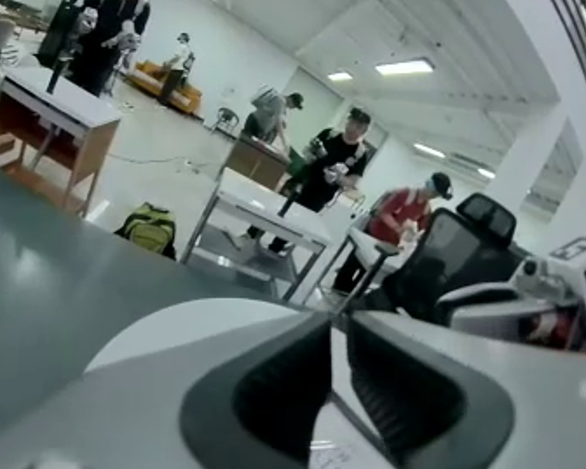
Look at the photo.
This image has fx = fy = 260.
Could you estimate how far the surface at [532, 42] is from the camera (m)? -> 1.011 m
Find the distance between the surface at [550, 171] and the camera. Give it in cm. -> 288.4 cm
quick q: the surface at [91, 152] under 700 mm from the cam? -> No
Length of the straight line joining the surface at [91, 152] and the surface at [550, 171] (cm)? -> 534.4 cm
